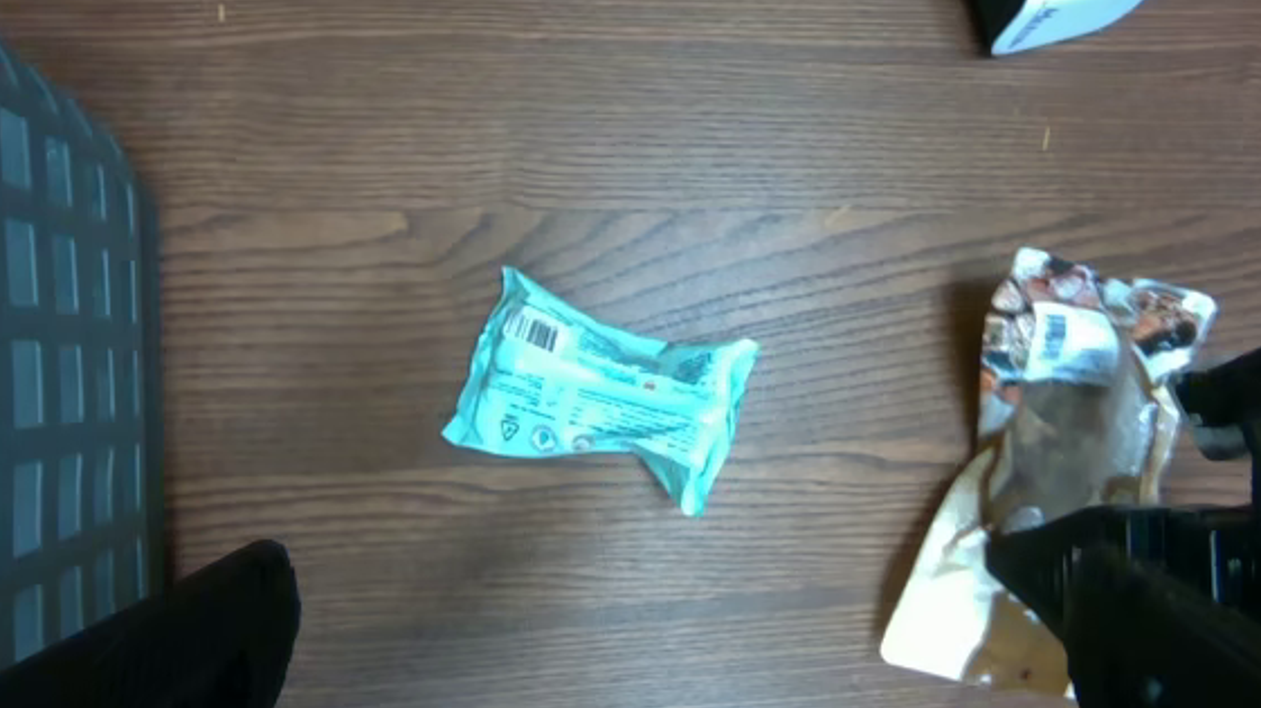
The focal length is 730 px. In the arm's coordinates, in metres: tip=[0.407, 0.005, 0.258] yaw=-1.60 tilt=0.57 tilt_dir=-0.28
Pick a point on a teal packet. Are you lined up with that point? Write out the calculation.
Teal packet: at (581, 387)
Going straight down, the gripper lands at: (583, 451)
Error right in the image ≈ -0.002 m
Error up in the image ≈ 0.028 m
Image right, in the arm's axes = (cos(yaw), sin(yaw)) = (cos(-1.60), sin(-1.60)) = (-0.029, -1.000)
Image up, in the arm's axes = (-sin(yaw), cos(yaw)) = (1.000, -0.029)
Move = error right · image right + error up · image up = -0.002 · (-0.029, -1.000) + 0.028 · (1.000, -0.029) = (0.028, 0.001) m
Goal = tip + move = (0.407, 0.005) + (0.028, 0.001) = (0.435, 0.006) m
Distance to move = √(0.028² + 0.001²) = 0.028 m
Lined up (within 0.02 m)? 0.028 ≥ 0.02, so no
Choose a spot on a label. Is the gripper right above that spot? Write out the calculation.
Label: at (1075, 349)
Going straight down, the gripper lands at: (583, 451)
Error right in the image ≈ 0.239 m
Error up in the image ≈ 0.050 m
Image right, in the arm's axes = (cos(yaw), sin(yaw)) = (cos(-1.60), sin(-1.60)) = (-0.029, -1.000)
Image up, in the arm's axes = (-sin(yaw), cos(yaw)) = (1.000, -0.029)
Move = error right · image right + error up · image up = 0.239 · (-0.029, -1.000) + 0.050 · (1.000, -0.029) = (0.043, -0.240) m
Goal = tip + move = (0.407, 0.005) + (0.043, -0.240) = (0.450, -0.235) m
Distance to move = √(0.043² + (-0.240)²) = 0.244 m
Lined up (within 0.02 m)? 0.244 ≥ 0.02, so no
